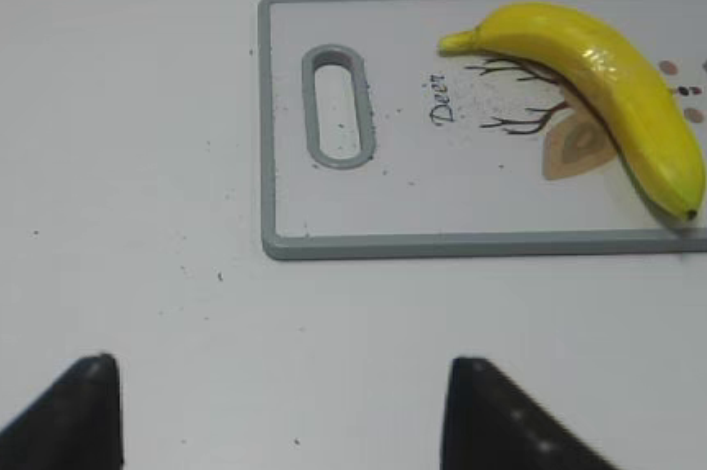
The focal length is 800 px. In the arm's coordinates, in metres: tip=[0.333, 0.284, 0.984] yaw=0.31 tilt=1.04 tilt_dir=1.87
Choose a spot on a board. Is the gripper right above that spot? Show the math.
Board: at (461, 154)
Where the gripper would land: below the image
Gap right in the image ~ 0.111 m
Gap up in the image ~ 0.261 m
Image right, in the arm's axes = (cos(yaw), sin(yaw)) = (cos(0.31), sin(0.31)) = (0.952, 0.305)
Image up, in the arm's axes = (-sin(yaw), cos(yaw)) = (-0.305, 0.952)
Move = gap right * image right + gap up * image up = 0.111 * (0.952, 0.305) + 0.261 * (-0.305, 0.952) = (0.026, 0.282) m
New position = tip + move = (0.333, 0.284) + (0.026, 0.282) = (0.359, 0.566) m
Distance to move = sqrt(0.026**2 + 0.282**2) = 0.283 m
Lined up (within 0.02 m)? 0.283 >= 0.02, so no
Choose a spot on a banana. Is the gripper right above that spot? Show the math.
Banana: at (625, 89)
Where the gripper would land: below the image
Gap right in the image ~ 0.197 m
Gap up in the image ~ 0.281 m
Image right, in the arm's axes = (cos(yaw), sin(yaw)) = (cos(0.31), sin(0.31)) = (0.952, 0.305)
Image up, in the arm's axes = (-sin(yaw), cos(yaw)) = (-0.305, 0.952)
Move = gap right * image right + gap up * image up = 0.197 * (0.952, 0.305) + 0.281 * (-0.305, 0.952) = (0.102, 0.328) m
New position = tip + move = (0.333, 0.284) + (0.102, 0.328) = (0.435, 0.612) m
Distance to move = sqrt(0.102**2 + 0.328**2) = 0.343 m
Lined up (within 0.02 m)? 0.343 >= 0.02, so no
